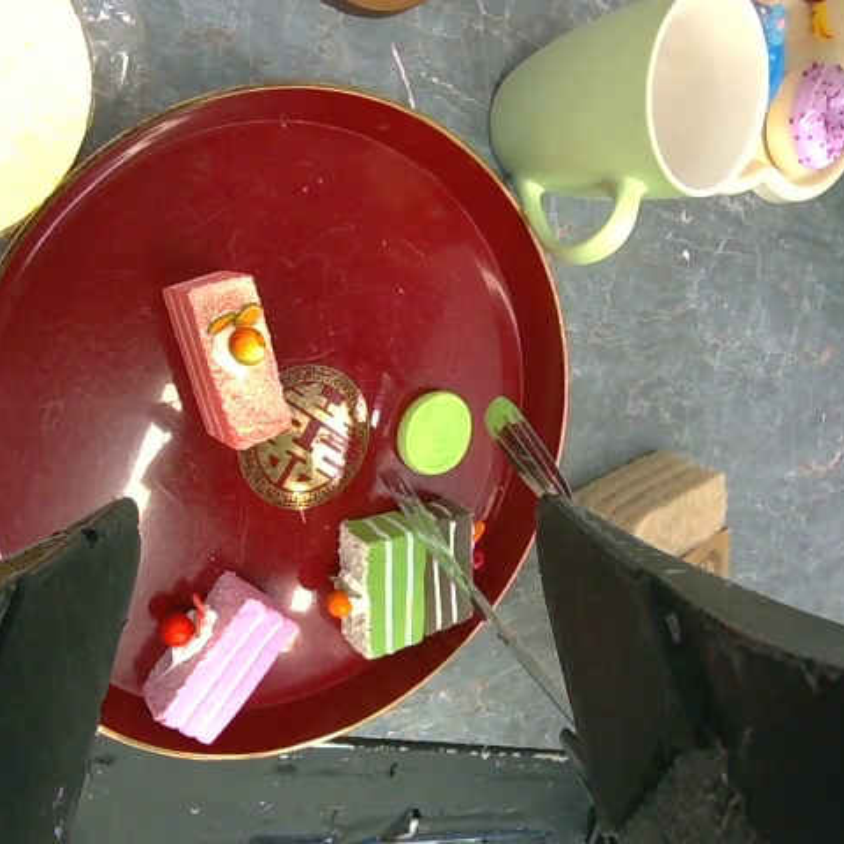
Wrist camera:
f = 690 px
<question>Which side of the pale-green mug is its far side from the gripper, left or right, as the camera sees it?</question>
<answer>right</answer>
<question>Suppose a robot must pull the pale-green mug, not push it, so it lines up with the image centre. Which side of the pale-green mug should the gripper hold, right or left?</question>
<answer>left</answer>
